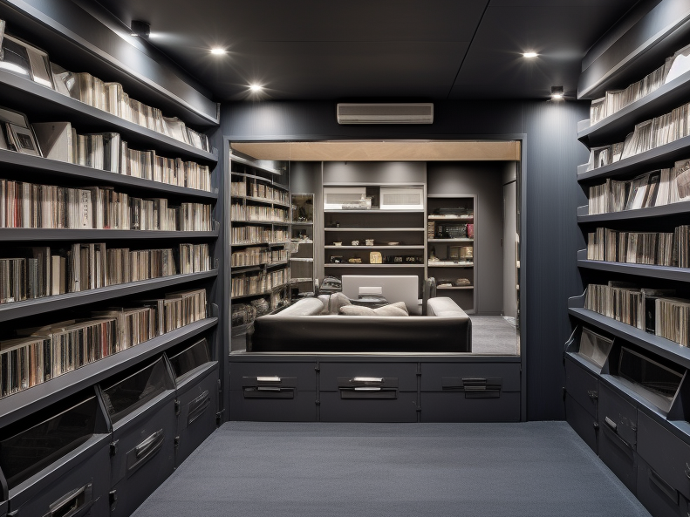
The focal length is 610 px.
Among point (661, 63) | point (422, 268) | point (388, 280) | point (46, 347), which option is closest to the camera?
point (46, 347)

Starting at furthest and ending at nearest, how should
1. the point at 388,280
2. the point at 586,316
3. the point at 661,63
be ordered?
the point at 388,280 > the point at 586,316 > the point at 661,63

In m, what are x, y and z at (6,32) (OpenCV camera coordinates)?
(-1.35, -0.90, 2.63)

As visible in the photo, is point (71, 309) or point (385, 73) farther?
point (385, 73)

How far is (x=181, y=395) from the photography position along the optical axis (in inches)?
151

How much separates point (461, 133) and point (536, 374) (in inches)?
77.2

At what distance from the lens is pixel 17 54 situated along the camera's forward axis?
2.55 metres

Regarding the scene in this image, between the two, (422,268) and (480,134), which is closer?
(480,134)

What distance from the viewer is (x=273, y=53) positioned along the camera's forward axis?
12.6ft

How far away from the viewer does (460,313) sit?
511 cm

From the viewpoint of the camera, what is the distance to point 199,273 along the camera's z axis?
4466 mm

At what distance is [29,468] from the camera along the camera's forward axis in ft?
7.55

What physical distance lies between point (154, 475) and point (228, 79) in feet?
8.69

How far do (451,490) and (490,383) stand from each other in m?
1.46

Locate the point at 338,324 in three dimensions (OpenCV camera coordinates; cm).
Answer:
(-4, 51, 469)

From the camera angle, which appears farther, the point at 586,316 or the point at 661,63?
the point at 586,316

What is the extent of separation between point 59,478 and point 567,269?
3.62 m

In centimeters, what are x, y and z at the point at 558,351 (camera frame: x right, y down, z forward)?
(166, 72, 459)

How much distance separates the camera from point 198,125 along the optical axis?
482cm

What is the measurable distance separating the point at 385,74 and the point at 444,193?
575cm

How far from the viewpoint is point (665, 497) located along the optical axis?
2.66 meters

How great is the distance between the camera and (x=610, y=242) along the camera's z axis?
3.97 meters

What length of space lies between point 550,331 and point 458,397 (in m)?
0.88
